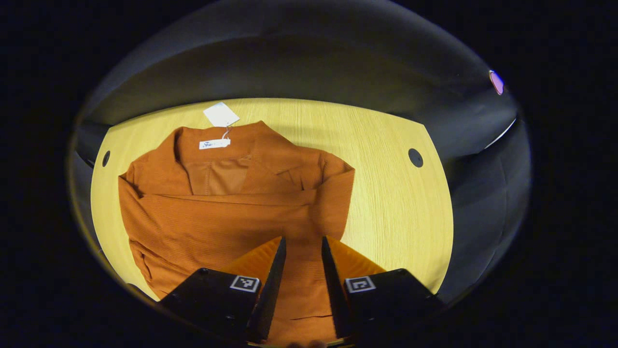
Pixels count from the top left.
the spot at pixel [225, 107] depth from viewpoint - 25.3cm
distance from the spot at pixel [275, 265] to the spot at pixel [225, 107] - 31.6cm
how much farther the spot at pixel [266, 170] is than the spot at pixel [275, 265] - 13.5cm
